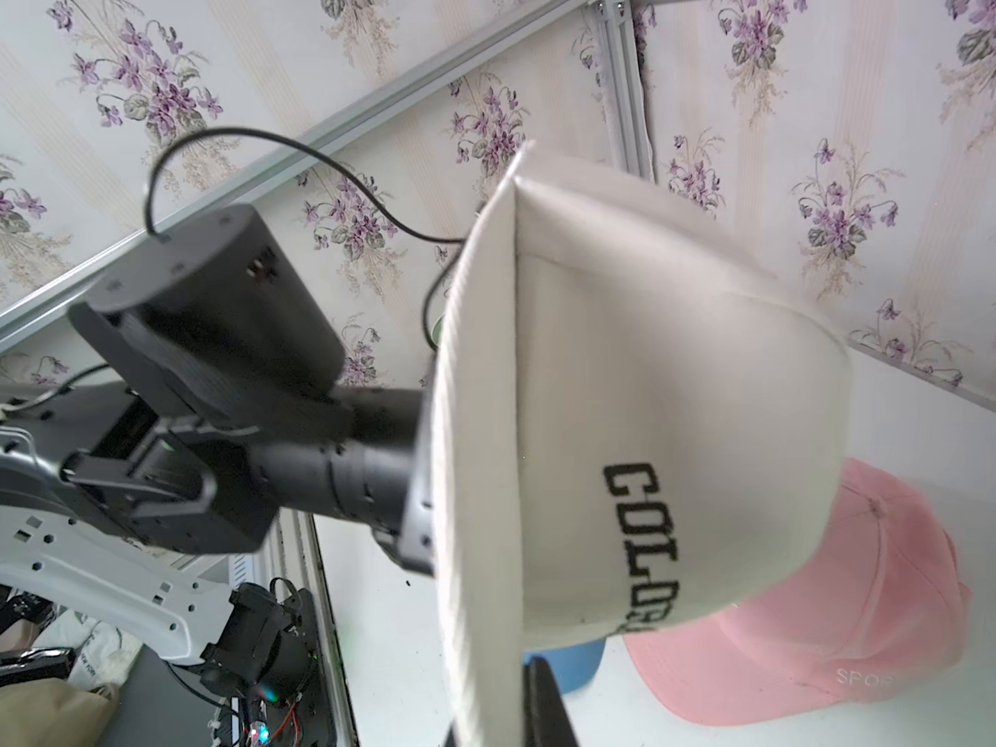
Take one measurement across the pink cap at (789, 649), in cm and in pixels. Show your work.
Actual size ~ 23.5 cm
Opposite edges: (695, 724), (943, 527)
Apparent size = sqrt((943 - 695)**2 + (724 - 527)**2) = 317 px
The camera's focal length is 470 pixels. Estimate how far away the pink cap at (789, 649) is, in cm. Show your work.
Distance from the camera = focal length * actual size / apparent size = 470 * 23.5 / 317 = 34.8 cm
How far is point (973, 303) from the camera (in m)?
0.471
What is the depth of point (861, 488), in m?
0.362
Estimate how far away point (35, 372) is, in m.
0.567
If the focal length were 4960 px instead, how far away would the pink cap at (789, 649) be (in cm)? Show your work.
Distance from the camera = focal length * actual size / apparent size = 4960 * 23.5 / 317 = 367.7 cm
